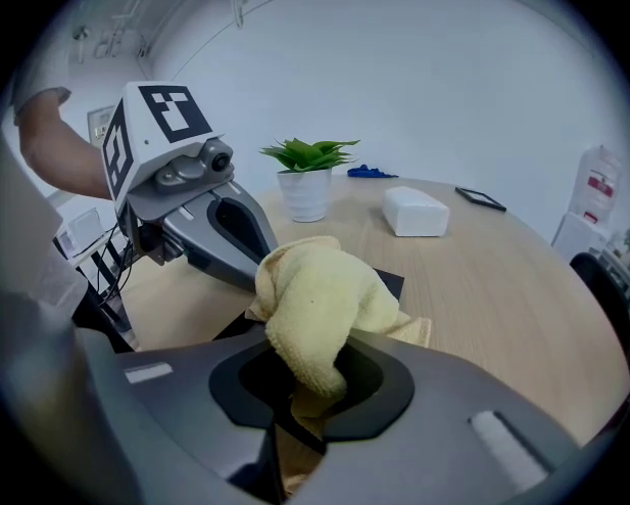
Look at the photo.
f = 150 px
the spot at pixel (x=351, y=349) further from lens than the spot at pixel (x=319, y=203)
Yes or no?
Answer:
No
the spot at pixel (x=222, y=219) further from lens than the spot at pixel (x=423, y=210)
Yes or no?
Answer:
No
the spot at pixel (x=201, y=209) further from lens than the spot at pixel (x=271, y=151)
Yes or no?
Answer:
No
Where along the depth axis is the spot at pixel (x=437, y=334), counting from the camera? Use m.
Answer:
About 0.102 m
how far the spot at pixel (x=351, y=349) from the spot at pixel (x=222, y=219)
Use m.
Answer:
About 0.155 m
